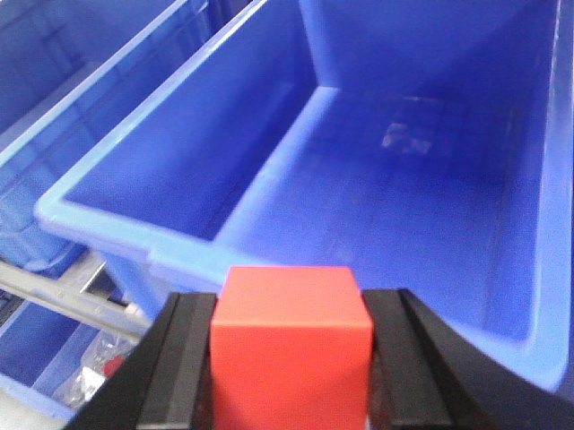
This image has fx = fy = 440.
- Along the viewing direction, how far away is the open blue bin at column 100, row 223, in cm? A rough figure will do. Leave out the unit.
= 31
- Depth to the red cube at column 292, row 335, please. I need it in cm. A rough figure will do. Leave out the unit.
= 9
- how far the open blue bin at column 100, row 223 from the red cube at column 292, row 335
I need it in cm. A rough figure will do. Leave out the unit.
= 26
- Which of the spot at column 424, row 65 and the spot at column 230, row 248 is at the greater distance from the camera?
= spot at column 424, row 65
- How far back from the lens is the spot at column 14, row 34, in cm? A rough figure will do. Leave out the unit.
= 70
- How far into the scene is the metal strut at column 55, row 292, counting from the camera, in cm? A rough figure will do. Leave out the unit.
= 50
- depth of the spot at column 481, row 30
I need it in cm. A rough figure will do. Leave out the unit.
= 55
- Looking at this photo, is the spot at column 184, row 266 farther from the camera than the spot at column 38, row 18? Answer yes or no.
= No.
